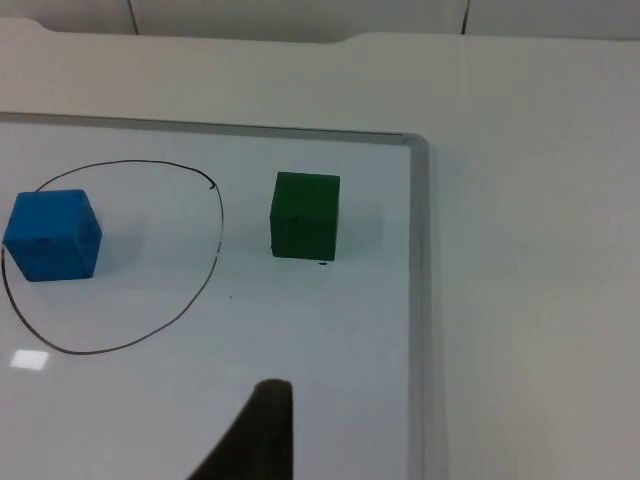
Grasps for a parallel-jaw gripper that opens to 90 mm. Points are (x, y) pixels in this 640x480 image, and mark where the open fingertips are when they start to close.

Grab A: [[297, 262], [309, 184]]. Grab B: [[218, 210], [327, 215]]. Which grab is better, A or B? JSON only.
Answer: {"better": "A", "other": "finger_hits_object"}

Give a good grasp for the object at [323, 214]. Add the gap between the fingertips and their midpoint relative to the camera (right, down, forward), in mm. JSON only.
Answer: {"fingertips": [[262, 218], [351, 224]], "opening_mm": 72, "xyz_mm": [-10, -29, 487]}

